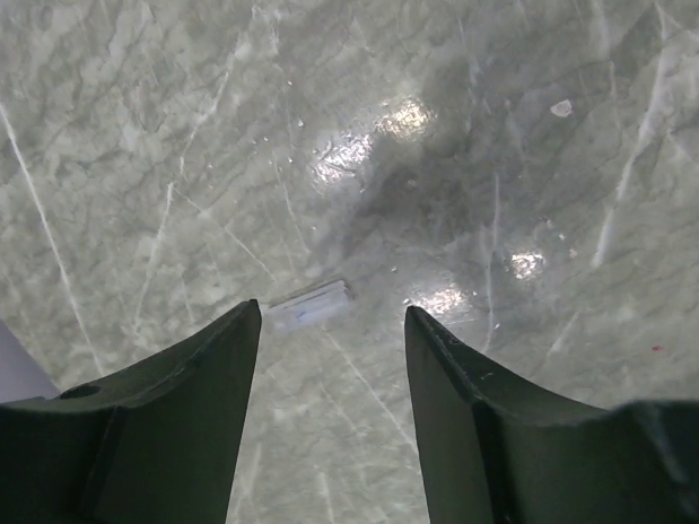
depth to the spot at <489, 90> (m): 0.173
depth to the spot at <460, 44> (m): 0.170
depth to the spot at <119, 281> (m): 0.242
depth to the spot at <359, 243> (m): 0.205
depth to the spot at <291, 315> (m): 0.225
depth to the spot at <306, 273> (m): 0.216
